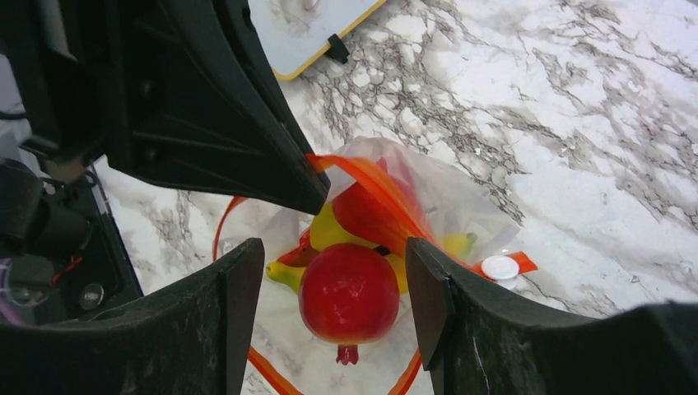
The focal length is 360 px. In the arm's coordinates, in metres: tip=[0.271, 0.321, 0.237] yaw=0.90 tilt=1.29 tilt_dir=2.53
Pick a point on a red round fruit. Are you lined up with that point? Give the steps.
Red round fruit: at (347, 294)
Where the gripper would land if lowered vertically: (368, 285)
Offset right in the picture ≈ -0.013 m
Offset up in the picture ≈ -0.006 m
Picture right, in the arm's axes = (cos(yaw), sin(yaw)) = (cos(0.90), sin(0.90)) = (0.622, 0.783)
Picture up, in the arm's axes = (-sin(yaw), cos(yaw)) = (-0.783, 0.622)
Move = offset right × picture right + offset up × picture up = -0.013 × (0.622, 0.783) + (-0.006) × (-0.783, 0.622) = (-0.003, -0.014) m
Goal = tip + move = (0.271, 0.321) + (-0.003, -0.014) = (0.268, 0.307) m
Distance to move = √((-0.003)² + (-0.014)²) = 0.014 m
Lined up (within 0.02 m)? 0.014 < 0.02, so yes
